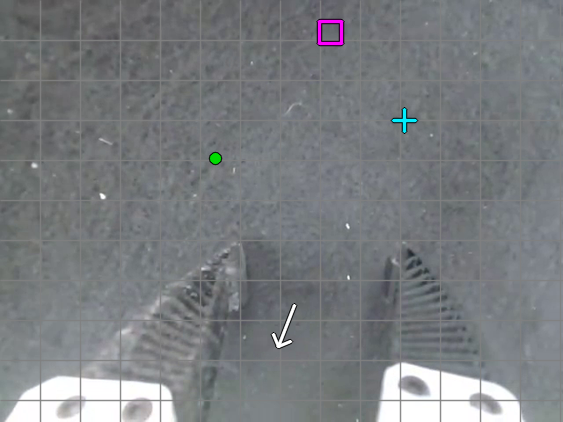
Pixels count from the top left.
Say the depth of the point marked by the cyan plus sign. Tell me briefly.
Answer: 13.4 centimeters, roughly.
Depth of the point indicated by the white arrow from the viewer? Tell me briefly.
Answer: Somewhere near 13.5 centimeters.
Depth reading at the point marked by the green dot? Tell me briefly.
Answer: I'd say 12.2 centimeters.
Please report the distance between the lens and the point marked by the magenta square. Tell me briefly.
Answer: The depth is 12.5 centimeters.
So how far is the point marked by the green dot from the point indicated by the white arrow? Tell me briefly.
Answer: I get 6.6 centimeters.
